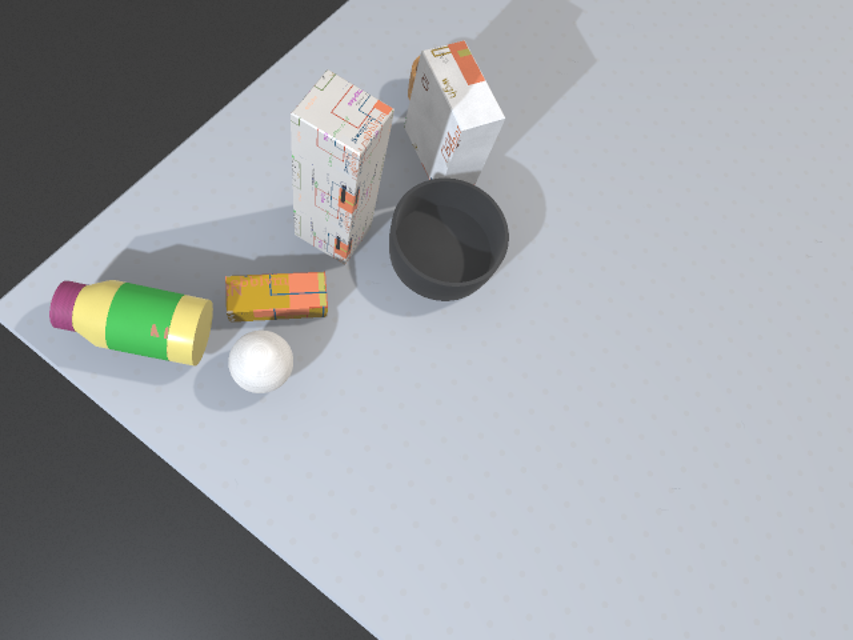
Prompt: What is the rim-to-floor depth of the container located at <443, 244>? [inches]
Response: 1.2

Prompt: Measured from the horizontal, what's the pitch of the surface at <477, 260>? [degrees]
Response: 0

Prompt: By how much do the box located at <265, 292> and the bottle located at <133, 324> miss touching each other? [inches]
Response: 0.3

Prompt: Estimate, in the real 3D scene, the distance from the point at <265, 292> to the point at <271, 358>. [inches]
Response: 2.1

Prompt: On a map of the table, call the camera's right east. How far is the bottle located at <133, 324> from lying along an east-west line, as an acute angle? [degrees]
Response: 9

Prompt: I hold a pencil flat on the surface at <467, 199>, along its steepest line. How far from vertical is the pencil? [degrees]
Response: 3

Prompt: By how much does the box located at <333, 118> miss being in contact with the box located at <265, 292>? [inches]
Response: 0.7

